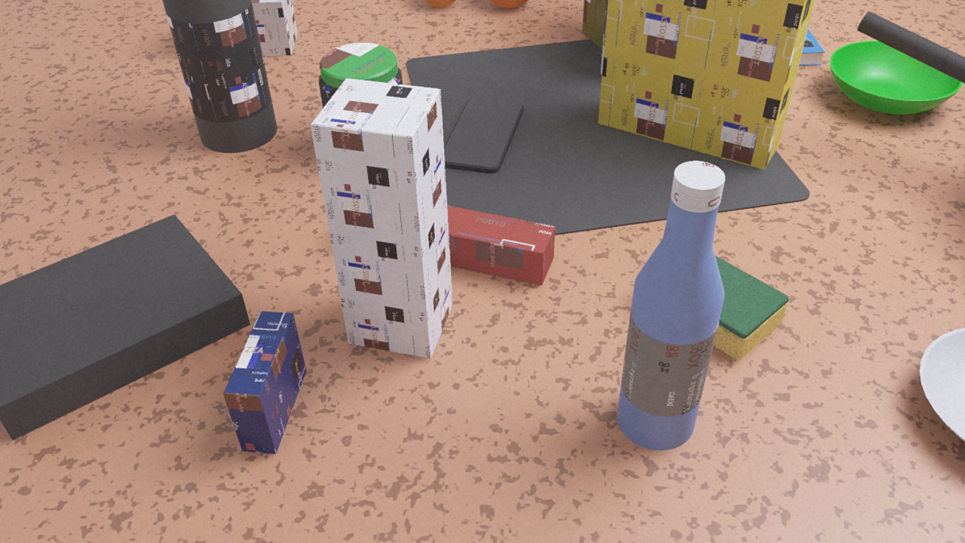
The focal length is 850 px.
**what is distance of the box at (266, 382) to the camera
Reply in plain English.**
The camera is 617 millimeters from the box at (266, 382).

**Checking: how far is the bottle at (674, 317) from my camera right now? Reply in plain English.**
I'd estimate 555 millimeters.

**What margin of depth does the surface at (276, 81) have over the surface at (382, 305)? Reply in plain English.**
395 millimeters, approximately.

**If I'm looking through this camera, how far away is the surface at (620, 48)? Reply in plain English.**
Close to 920 millimeters.

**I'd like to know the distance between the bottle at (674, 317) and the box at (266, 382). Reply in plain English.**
I get 292 millimeters.

